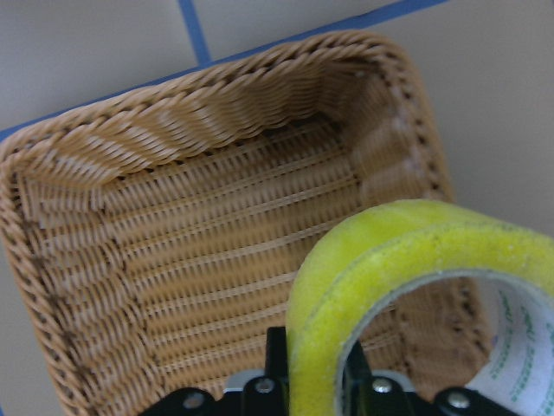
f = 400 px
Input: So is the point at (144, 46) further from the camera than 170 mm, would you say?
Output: Yes
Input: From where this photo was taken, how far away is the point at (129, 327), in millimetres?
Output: 285 mm
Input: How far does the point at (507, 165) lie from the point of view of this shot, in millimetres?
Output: 284 mm
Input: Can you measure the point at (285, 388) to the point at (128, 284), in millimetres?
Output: 206 mm
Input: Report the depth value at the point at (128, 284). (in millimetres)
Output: 291 mm
